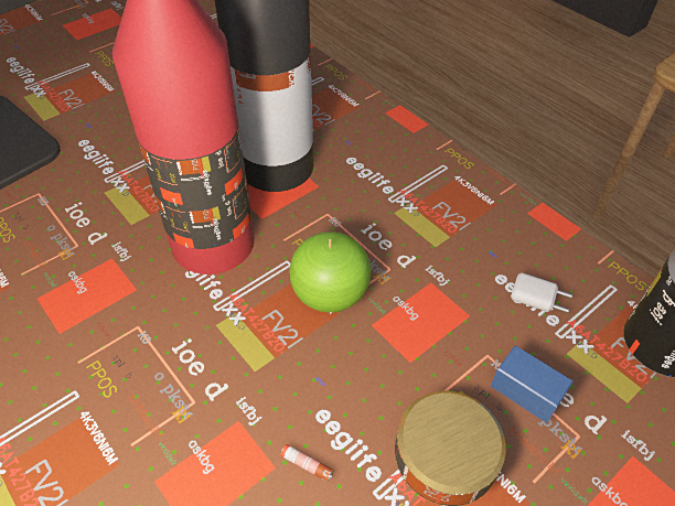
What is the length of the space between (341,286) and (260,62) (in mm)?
224

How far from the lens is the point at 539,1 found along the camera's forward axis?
2461mm

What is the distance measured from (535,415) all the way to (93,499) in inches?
14.57

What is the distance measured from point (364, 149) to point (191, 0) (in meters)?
0.343

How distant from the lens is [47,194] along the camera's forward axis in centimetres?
70.3

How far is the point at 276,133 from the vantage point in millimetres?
646

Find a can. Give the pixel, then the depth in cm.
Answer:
[449,448], 48.0 cm

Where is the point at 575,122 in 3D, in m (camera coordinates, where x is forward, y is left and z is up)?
(1.967, -0.756, 0.414)

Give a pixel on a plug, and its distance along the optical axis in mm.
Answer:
[537,292], 602 mm

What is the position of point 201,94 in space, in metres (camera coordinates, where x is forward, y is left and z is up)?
(0.474, 0.105, 0.122)

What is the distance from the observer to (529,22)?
235.8 cm

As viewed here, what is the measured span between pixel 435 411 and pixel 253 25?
1.212 feet

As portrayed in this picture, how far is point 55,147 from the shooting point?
741 mm

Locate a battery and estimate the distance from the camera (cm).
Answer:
[307, 463], 49.6 cm

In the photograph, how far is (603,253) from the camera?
655 millimetres

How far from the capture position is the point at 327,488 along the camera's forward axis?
49.3 cm

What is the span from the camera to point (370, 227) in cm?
67.6
